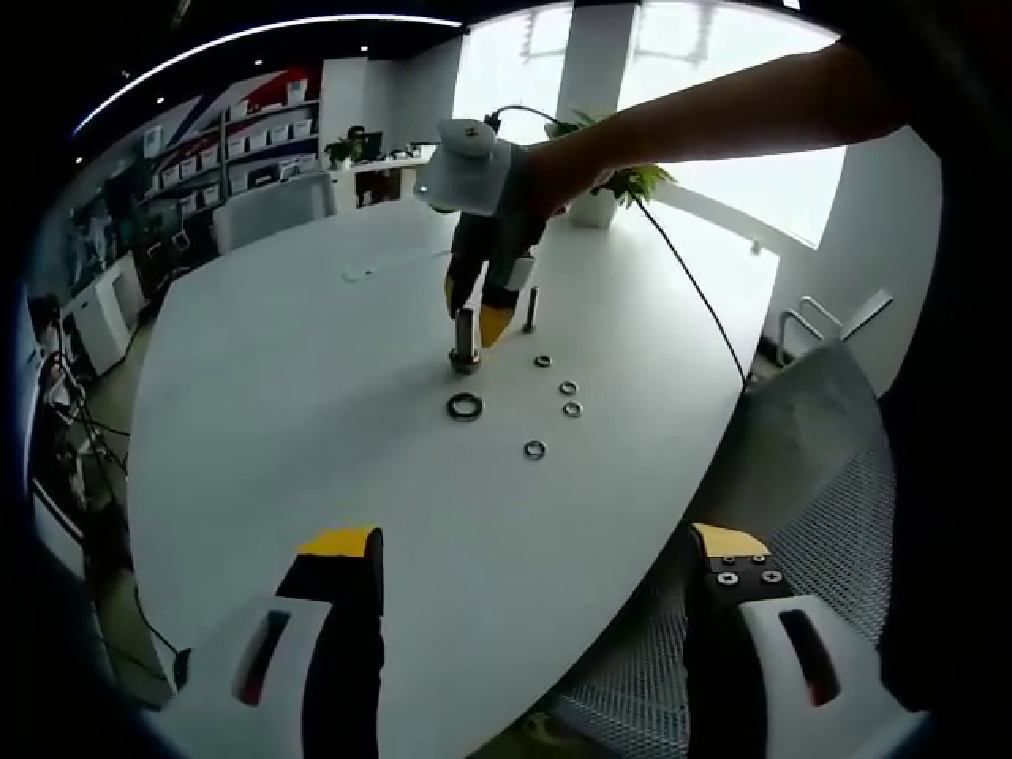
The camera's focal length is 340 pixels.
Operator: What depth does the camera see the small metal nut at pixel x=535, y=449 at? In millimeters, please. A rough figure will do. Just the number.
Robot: 288
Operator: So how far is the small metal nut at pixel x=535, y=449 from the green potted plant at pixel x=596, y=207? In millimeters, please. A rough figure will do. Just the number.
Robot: 845
